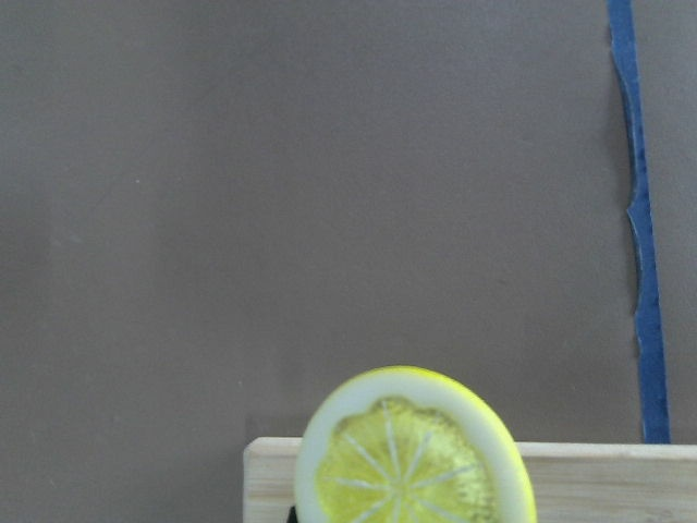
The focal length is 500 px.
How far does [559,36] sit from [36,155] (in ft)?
0.83

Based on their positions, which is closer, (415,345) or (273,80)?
(415,345)

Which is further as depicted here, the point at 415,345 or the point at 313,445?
the point at 415,345

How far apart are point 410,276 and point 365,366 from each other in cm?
4.3

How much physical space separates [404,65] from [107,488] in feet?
0.76

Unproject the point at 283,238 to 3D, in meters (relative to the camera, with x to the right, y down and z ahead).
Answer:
(-0.030, -0.010, 0.227)

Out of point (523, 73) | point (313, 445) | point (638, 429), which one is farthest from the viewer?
point (523, 73)

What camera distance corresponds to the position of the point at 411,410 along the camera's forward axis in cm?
12.9

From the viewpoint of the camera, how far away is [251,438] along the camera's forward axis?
0.720ft

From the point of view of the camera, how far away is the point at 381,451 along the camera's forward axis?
127mm

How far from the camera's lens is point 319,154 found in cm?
22.9

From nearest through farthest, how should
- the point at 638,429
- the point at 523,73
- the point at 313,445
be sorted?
the point at 313,445
the point at 638,429
the point at 523,73

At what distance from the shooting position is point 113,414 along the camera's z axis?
0.23m

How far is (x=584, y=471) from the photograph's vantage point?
0.609 feet

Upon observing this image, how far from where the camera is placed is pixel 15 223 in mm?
246

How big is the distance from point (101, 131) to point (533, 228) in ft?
0.68

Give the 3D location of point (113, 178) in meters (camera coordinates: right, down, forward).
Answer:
(-0.113, -0.039, 0.242)

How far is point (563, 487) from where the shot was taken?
186 mm

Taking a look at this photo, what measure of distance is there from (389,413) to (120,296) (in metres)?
0.16

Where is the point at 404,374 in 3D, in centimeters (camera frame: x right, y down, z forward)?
(1.4, 3.0, 13.2)

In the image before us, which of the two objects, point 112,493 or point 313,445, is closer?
point 313,445

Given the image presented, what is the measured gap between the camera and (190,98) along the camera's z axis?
240mm

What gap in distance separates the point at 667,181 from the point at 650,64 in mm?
51
